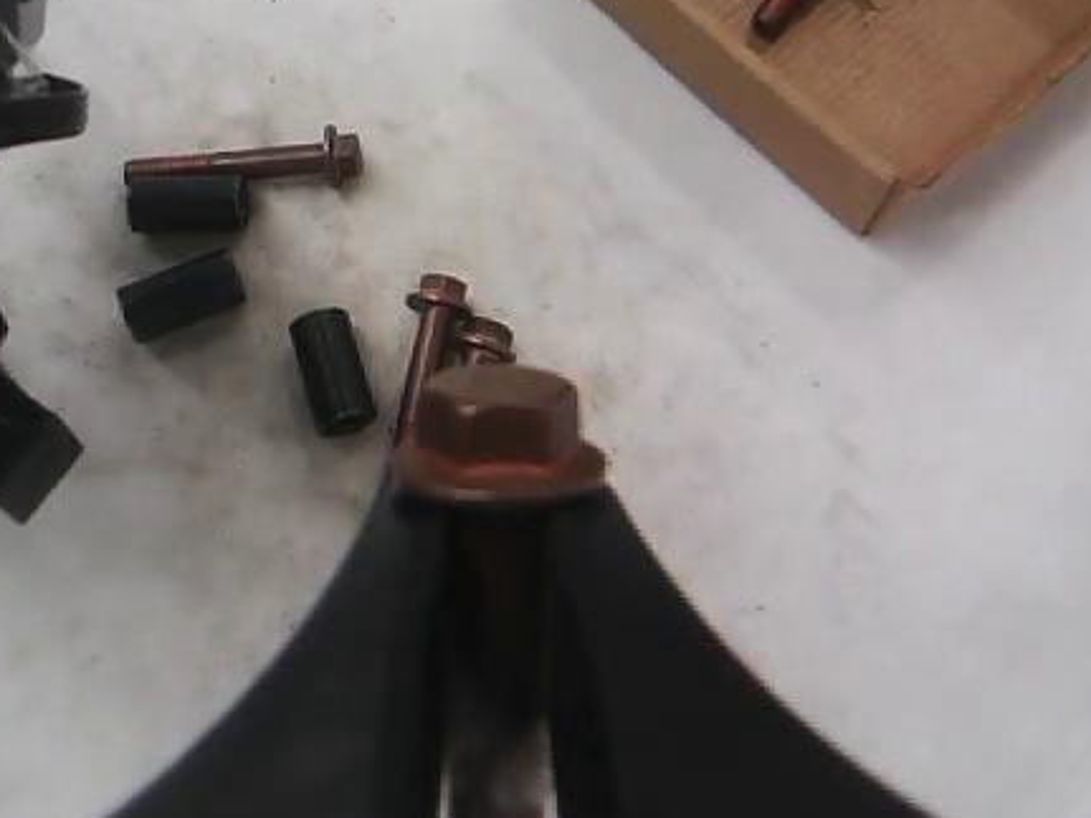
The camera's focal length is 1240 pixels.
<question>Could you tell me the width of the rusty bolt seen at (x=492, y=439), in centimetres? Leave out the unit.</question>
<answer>1.6</answer>
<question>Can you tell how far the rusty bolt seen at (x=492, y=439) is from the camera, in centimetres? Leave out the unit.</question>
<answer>11.0</answer>
